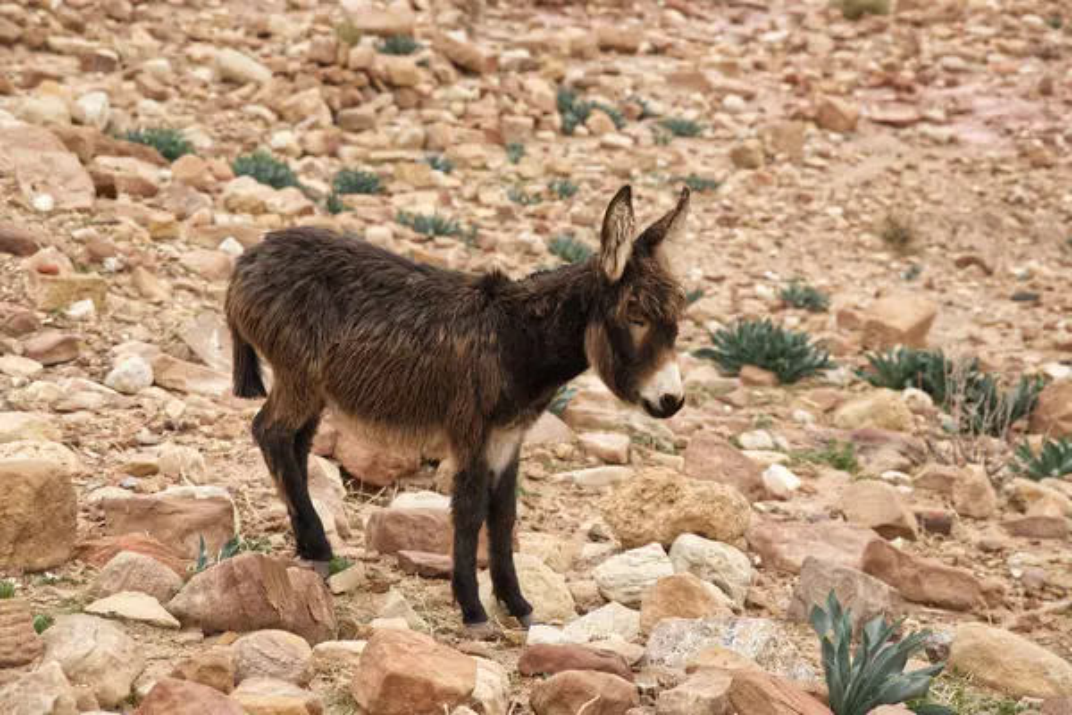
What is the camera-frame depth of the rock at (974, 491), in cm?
794.1
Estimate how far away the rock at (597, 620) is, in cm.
553.9
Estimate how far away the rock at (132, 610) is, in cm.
470.3
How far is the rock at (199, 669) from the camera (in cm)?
417.6
